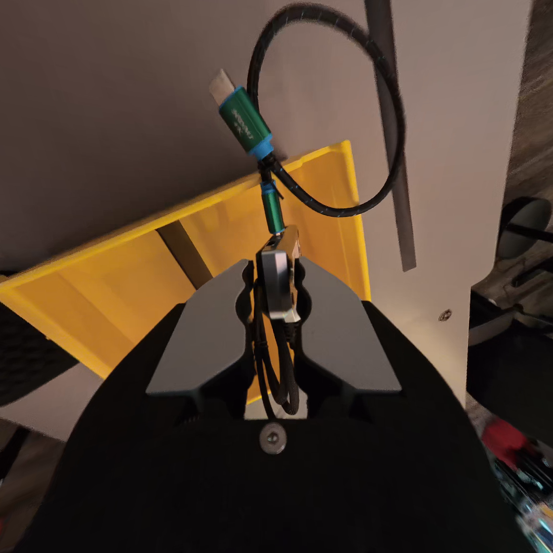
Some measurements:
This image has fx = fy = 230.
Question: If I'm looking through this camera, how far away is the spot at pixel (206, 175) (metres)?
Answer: 0.232m.

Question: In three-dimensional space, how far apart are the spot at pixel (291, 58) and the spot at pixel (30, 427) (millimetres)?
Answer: 536mm.

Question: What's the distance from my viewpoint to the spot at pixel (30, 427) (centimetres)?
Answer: 31.2cm.

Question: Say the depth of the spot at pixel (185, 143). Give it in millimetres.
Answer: 215mm.

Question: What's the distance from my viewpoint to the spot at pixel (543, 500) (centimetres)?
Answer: 294.4cm.

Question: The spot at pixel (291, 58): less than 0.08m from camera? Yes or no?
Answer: No.

